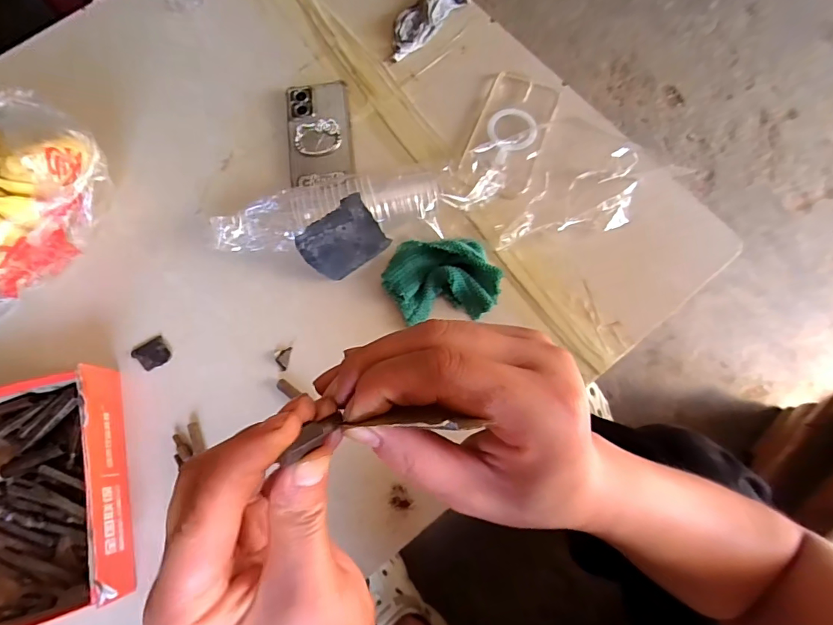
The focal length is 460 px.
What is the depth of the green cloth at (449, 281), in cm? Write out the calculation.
Edge pixels: (381, 282), (501, 282)
Actual span: about 12.4 cm
Apparent span = 501 - 381 = 120 px
Distance = focal length * actual span / apparent span = 460 * 12.4 / 120 = 47.5 cm
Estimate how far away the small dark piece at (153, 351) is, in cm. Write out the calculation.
Edge pixels: (132, 357), (164, 339)
Actual span: about 4.0 cm
Apparent span = sqrt((164 - 132)^2 + (357 - 339)^2) = 37 px
Distance = focal length * actual span / apparent span = 460 * 4.0 / 37 = 49.7 cm
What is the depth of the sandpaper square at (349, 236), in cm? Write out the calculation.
Edge pixels: (306, 262), (373, 216)
Actual span: about 8.3 cm
Apparent span = sqrt((373 - 306)^2 + (262 - 216)^2) = 81 px
Distance = focal length * actual span / apparent span = 460 * 8.3 / 81 = 47.1 cm
